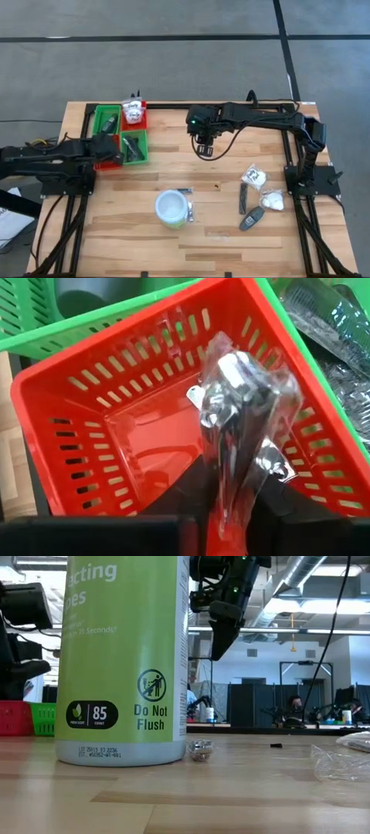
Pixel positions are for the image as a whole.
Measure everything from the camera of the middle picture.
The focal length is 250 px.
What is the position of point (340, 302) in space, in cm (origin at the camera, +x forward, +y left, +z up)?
(12.4, -8.1, 6.0)

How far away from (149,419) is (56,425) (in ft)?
0.174

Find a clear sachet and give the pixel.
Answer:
(234, 394)

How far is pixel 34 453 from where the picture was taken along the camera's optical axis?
10.9cm

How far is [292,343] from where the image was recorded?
0.100m

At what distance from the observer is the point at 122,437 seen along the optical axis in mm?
159

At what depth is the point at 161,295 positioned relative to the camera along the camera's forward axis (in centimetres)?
11.2

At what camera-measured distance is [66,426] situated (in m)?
0.129

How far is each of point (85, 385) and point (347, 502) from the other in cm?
14.2

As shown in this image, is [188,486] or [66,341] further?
[66,341]

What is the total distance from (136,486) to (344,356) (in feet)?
0.445

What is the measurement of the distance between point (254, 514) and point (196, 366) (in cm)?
10.4

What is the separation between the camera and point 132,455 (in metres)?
0.157

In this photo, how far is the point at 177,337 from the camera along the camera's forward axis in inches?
5.03

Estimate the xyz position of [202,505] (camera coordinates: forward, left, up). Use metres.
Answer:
(0.064, -0.005, -0.023)

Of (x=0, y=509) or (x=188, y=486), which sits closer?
(x=188, y=486)

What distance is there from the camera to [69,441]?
0.127 meters

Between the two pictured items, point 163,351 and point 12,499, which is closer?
point 163,351
